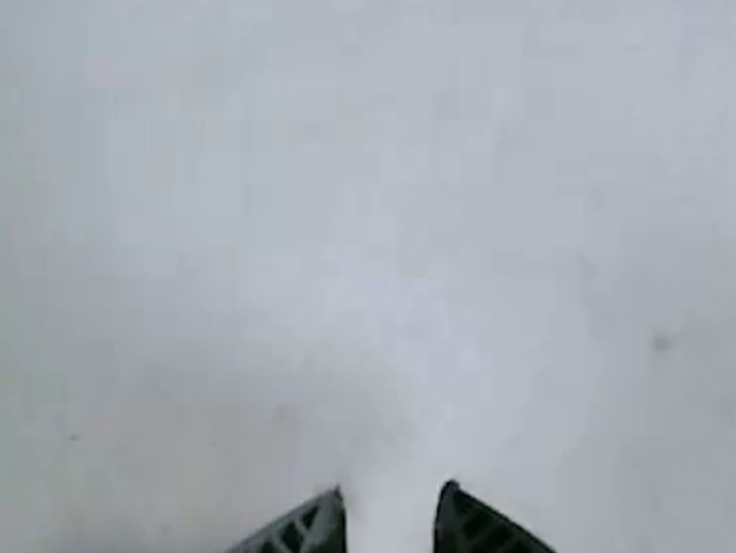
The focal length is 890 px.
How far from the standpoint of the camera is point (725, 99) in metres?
0.204

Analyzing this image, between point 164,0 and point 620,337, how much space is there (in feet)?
0.388

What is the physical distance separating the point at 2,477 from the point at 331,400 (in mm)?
57

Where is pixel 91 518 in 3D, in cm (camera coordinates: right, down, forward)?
(-4.7, 4.1, 15.0)

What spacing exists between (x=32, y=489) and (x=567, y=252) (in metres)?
0.111

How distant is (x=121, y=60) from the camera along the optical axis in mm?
187

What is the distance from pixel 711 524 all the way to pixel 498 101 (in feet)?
0.320

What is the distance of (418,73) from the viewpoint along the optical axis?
0.196m

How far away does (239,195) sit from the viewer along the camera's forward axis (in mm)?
178

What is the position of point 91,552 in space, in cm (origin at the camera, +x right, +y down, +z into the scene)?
(-4.6, 4.6, 14.7)

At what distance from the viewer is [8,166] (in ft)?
0.571

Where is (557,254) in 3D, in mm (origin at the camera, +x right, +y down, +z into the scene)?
(39, -4, 183)

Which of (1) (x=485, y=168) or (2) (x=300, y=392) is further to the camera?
(1) (x=485, y=168)

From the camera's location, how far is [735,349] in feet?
0.588

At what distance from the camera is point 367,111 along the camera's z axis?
190 mm

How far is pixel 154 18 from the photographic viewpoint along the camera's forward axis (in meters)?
0.192

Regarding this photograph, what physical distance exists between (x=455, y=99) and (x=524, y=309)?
0.050 metres

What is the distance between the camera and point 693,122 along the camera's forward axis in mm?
200

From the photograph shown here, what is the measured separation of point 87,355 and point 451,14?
0.356 ft

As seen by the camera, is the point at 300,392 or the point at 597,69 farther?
the point at 597,69

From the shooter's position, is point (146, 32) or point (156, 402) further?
point (146, 32)
